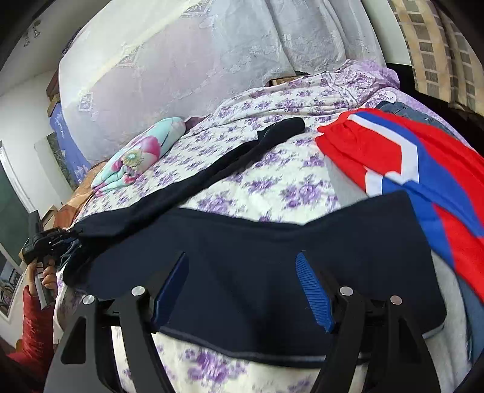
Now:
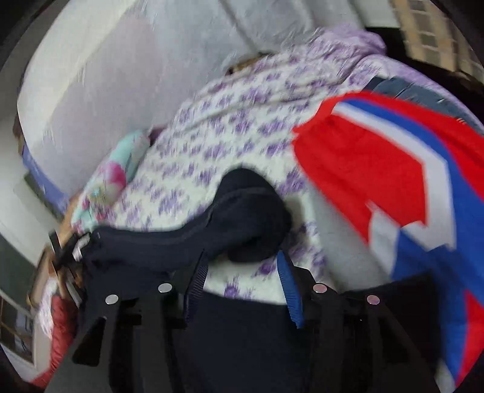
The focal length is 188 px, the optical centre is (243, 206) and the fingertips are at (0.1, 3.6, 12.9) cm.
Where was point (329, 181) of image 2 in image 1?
[340, 157]
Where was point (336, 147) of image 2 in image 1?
[347, 138]
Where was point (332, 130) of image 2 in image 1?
[346, 130]
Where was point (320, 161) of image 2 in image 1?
[335, 146]
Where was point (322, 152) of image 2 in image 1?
[337, 141]
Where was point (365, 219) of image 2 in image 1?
[363, 174]
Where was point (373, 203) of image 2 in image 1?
[368, 166]
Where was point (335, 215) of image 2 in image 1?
[343, 175]
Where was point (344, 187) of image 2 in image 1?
[350, 159]
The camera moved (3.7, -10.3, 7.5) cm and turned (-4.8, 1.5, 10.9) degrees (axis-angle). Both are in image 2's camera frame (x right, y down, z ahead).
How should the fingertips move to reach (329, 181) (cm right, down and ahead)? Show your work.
Match in image 1: (340, 157)
Lens distortion: too large to triangulate
Estimated depth ≈ 18.7 cm
Right of the camera ≈ 9.4 cm
Down from the camera ≈ -2.7 cm
Offset = (right, down, depth) - fingertips = (9.4, -2.7, 18.7) - (0.1, 3.6, 12.9) = (9.3, -6.3, 5.8) cm
Between the fingers? no
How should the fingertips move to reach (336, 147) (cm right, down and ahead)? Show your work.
Match in image 1: (347, 138)
Lens distortion: too large to triangulate
Estimated depth ≈ 19.1 cm
Right of the camera ≈ 10.9 cm
Down from the camera ≈ -6.9 cm
Offset = (right, down, depth) - fingertips = (10.9, -6.9, 19.1) - (0.1, 3.6, 12.9) = (10.8, -10.5, 6.2) cm
Between the fingers? no
